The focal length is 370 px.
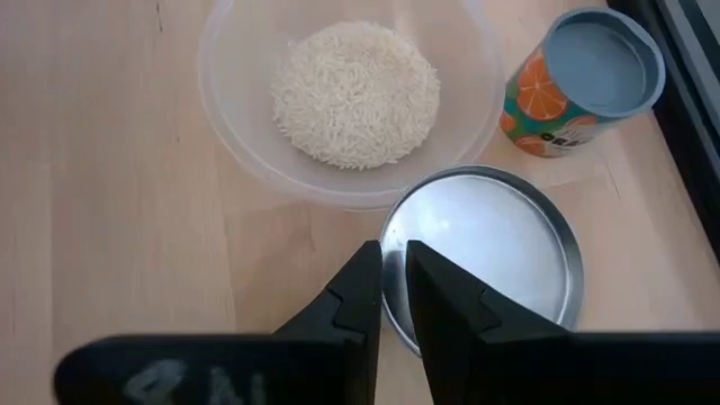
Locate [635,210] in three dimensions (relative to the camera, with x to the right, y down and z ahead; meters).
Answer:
(0.175, 0.004, 0.229)

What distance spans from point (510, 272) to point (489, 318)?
0.066 m

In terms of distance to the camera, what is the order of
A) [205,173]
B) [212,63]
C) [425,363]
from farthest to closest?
[205,173], [212,63], [425,363]

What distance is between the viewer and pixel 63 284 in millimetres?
195

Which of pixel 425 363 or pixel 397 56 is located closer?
pixel 425 363

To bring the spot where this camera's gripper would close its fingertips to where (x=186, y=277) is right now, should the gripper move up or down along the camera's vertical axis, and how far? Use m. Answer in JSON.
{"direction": "down", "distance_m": 0.022}

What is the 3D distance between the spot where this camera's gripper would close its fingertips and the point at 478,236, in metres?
0.034

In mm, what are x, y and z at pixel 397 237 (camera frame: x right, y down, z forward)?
(13, 11, 119)

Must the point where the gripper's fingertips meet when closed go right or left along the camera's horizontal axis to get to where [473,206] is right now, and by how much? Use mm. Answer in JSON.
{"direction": "right", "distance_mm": 29}

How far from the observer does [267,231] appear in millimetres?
210

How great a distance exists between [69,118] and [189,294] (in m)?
0.133

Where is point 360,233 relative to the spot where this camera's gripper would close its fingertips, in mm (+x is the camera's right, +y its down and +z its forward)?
(-9, -2, 104)

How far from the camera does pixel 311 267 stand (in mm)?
207

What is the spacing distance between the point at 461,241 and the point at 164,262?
0.163 meters

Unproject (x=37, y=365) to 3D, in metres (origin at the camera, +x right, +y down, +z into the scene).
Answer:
(-0.163, 0.082, 0.184)

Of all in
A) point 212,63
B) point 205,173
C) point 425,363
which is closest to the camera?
point 425,363

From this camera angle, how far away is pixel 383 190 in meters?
0.211

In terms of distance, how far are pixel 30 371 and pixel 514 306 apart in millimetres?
235

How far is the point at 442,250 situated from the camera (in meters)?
0.121

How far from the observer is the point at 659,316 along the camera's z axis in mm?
212

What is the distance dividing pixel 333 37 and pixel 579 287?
19.6 cm

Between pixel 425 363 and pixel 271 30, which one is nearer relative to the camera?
pixel 425 363

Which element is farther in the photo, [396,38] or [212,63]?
[396,38]

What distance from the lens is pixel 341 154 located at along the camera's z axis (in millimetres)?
214

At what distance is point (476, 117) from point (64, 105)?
0.803 feet

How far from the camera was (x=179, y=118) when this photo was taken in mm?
224

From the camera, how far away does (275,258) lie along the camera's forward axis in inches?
8.13
